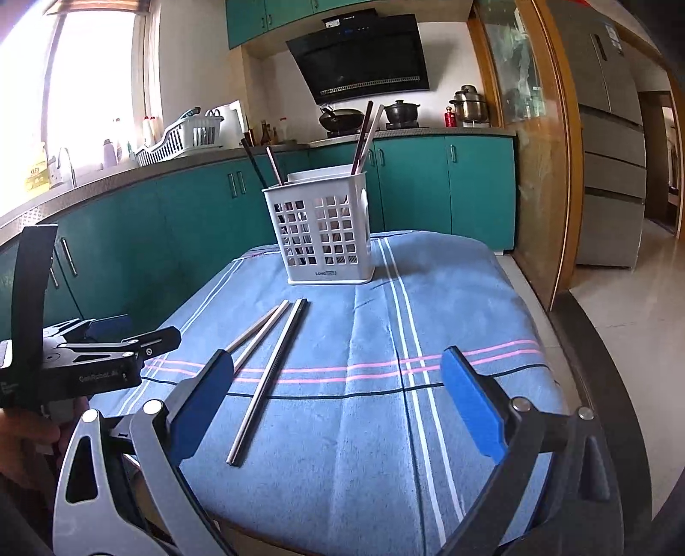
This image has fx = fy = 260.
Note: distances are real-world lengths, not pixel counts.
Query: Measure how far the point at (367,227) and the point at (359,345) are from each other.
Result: Just about 0.183 metres.
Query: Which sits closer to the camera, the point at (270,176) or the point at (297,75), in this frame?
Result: The point at (270,176) is nearer the lens.
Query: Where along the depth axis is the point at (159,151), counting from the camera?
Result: Somewhere near 0.804 metres.
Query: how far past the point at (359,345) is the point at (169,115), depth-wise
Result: Estimated 0.776 metres.
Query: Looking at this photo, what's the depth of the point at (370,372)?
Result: It's 0.231 metres away.
